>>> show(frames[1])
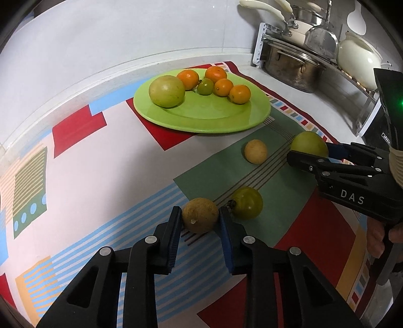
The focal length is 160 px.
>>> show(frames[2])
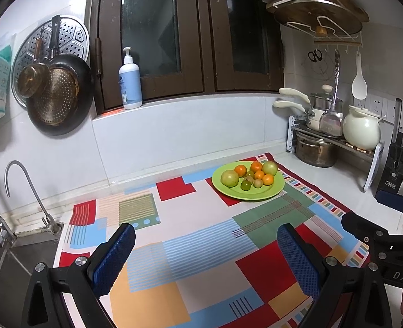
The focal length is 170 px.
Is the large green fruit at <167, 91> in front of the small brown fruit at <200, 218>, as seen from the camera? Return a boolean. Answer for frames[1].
False
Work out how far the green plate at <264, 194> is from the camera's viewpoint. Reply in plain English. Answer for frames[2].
43.2 cm, roughly.
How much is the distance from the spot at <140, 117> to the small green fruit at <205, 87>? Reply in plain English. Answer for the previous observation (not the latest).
Around 11.3 cm.
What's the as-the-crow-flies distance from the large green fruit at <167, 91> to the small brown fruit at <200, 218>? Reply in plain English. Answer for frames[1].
My estimate is 16.4 cm.
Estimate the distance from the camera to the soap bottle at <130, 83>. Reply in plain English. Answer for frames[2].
Approximately 41.4 cm.
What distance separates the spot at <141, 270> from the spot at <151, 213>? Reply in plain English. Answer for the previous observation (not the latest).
About 7.9 cm apart.
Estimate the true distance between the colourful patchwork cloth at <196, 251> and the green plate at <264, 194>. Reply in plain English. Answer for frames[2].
roughly 23.6 cm
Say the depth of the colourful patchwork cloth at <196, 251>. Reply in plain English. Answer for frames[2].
30.3 cm from the camera.
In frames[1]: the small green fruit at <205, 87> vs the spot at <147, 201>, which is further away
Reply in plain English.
The small green fruit at <205, 87> is the farther one.
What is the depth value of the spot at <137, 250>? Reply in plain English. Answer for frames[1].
About 6.5 cm from the camera.
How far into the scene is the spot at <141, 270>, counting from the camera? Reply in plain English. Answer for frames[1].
Estimated at 5.1 cm.
